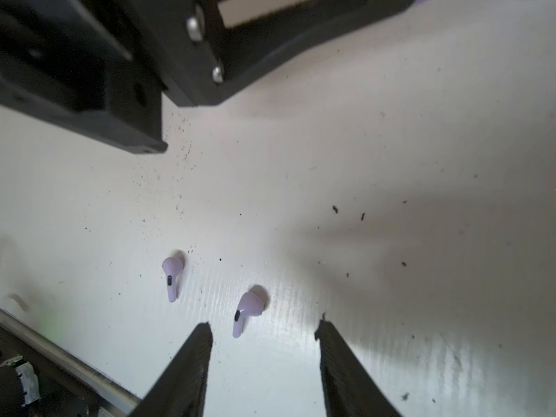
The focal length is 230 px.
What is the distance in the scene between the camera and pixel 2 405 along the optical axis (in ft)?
0.64

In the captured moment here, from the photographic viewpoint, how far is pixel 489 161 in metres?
0.12

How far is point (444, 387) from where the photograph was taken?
0.416 feet

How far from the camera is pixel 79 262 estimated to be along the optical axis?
8.82 inches

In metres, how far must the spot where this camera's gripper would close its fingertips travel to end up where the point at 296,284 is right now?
0.06

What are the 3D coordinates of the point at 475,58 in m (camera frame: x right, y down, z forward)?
(0.103, -0.075, 0.128)

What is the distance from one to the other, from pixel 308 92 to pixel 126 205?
0.591 feet

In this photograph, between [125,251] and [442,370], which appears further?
[125,251]

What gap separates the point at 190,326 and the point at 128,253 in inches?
3.35

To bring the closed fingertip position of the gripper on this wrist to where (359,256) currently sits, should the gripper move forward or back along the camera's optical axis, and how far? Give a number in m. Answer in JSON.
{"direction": "forward", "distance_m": 0.047}

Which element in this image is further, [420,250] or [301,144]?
[301,144]

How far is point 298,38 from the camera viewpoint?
7.6 centimetres

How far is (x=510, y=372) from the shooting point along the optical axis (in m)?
0.12

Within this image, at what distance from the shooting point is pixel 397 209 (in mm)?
137

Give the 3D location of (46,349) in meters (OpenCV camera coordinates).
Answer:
(-0.238, 0.135, 0.229)

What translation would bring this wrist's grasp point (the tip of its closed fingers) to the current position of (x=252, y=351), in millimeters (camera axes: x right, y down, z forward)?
(-11, 43, 66)

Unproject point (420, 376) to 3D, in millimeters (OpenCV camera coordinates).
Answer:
(74, 83, 130)

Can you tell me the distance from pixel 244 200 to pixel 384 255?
0.311 ft

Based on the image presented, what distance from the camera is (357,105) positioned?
146mm

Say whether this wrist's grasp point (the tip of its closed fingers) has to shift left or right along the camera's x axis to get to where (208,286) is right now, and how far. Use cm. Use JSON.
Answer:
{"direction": "left", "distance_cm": 4.5}

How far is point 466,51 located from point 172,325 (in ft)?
0.83

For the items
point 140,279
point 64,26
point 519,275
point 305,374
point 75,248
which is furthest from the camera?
point 75,248

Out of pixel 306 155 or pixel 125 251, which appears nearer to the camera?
pixel 306 155

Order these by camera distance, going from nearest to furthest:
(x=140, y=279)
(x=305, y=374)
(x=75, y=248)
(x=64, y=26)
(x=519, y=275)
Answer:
(x=64, y=26)
(x=519, y=275)
(x=305, y=374)
(x=140, y=279)
(x=75, y=248)

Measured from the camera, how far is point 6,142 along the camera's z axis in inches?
11.15

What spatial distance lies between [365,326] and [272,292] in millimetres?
58

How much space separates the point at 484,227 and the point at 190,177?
0.611ft
